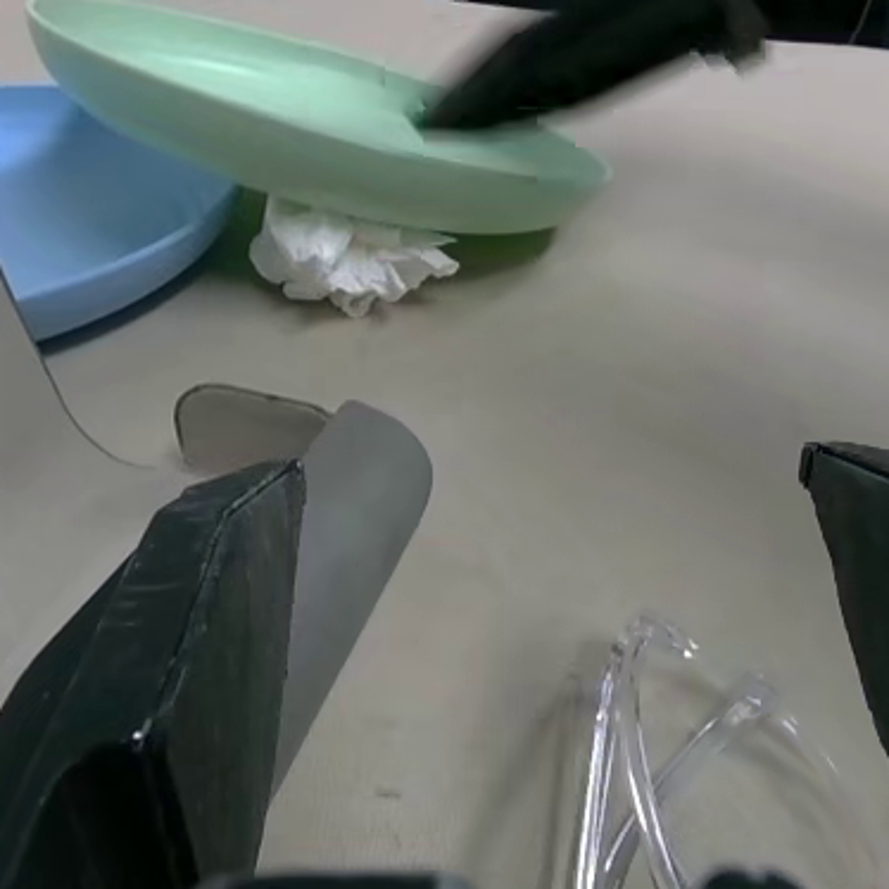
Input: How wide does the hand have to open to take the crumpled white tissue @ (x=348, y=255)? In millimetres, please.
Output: That'd be about 26 mm.
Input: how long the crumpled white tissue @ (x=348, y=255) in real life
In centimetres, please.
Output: It comes to about 5.2 cm.
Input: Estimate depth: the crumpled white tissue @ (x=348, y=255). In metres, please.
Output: It's 0.269 m away.
